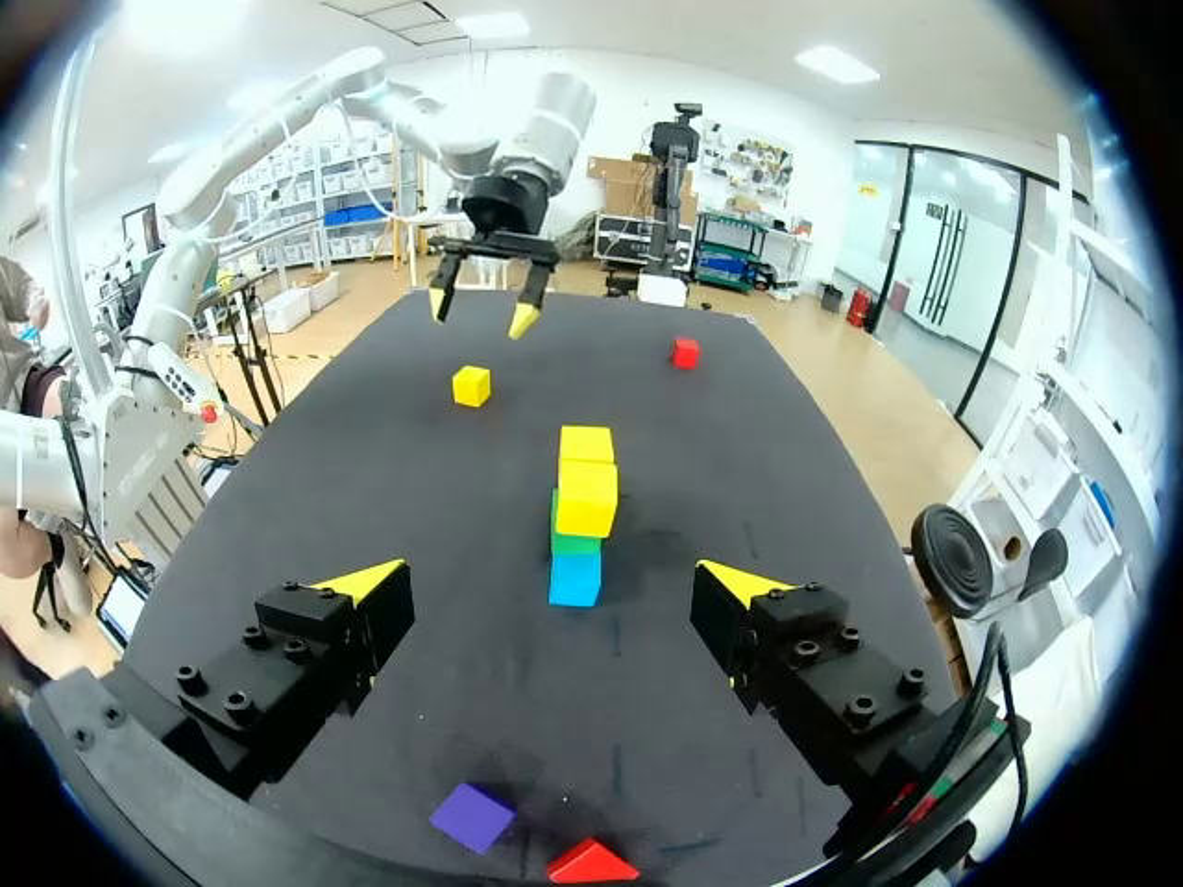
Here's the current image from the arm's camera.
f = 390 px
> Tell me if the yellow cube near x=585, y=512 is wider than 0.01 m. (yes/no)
Yes
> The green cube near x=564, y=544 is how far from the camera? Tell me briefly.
0.234 m from the camera.
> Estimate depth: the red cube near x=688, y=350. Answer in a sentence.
It's about 0.493 m away.
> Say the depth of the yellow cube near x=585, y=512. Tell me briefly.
Roughly 0.203 m from the viewpoint.
